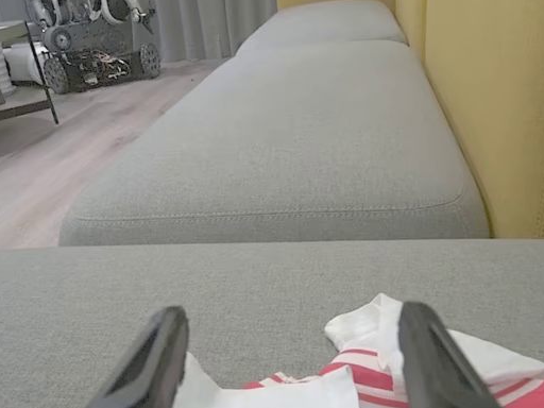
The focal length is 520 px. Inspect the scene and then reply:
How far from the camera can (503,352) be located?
0.917 feet

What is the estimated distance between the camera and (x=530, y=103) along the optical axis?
538 millimetres

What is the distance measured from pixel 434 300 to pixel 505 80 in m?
0.36

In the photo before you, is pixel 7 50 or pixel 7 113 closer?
pixel 7 113

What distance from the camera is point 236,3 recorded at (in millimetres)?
3707

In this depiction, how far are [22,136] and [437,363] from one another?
8.778ft

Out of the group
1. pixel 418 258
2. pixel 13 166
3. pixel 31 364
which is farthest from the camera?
pixel 13 166

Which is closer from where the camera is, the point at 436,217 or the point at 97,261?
the point at 97,261

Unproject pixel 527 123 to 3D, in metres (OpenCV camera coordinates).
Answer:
(0.262, -0.082, 0.546)

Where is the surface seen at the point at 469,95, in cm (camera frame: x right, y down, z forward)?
(30.0, -16.4, 81.8)

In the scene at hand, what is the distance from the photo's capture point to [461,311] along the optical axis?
33.7 cm

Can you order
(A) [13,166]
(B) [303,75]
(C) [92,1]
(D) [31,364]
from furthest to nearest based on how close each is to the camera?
(C) [92,1] → (A) [13,166] → (B) [303,75] → (D) [31,364]

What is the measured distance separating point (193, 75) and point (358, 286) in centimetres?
315.8

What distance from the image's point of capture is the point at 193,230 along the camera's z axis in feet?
2.12

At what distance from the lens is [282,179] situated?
0.67 meters

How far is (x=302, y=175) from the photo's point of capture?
2.187 feet

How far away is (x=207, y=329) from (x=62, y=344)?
10.2cm

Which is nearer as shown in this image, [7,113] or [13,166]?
[13,166]

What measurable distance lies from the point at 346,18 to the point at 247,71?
3.322ft

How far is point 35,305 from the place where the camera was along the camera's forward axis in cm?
40.8

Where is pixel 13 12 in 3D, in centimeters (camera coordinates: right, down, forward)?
(-181.7, -133.4, 391.5)

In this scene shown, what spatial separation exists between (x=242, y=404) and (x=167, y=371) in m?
0.18

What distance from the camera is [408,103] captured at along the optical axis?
917mm
